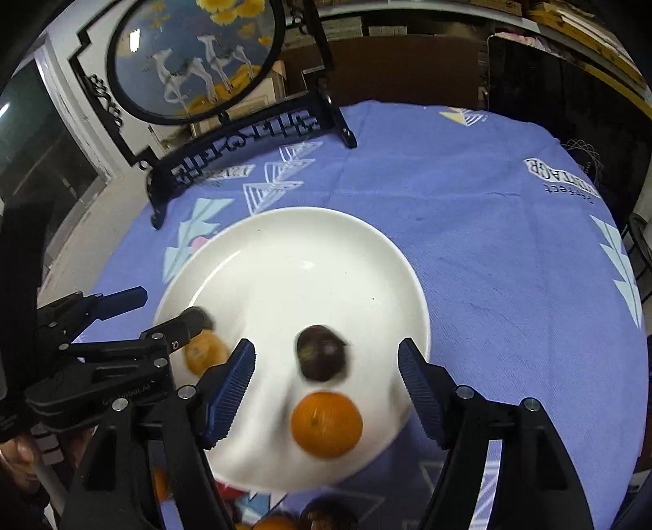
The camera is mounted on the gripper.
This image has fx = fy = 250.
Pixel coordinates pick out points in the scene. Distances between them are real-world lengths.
Prompt: I'd like to know the distance between pixel (395, 88) and pixel (418, 480).
Response: ~112.1 cm

Prompt: How much depth separates pixel (492, 387) from pixel (258, 405)?
Response: ~3.1 cm

Prompt: Need to know if pixel (395, 88) is further from the camera than pixel (230, 208).
Response: yep

Prompt: distance from camera to pixel (418, 480)?
Response: ~12.7 cm

Prompt: hey which is further back, pixel (338, 329) or pixel (286, 229)
Response: pixel (286, 229)

Prompt: Please give distance of pixel (258, 405) from pixel (230, 208).
Response: ~27.5 cm

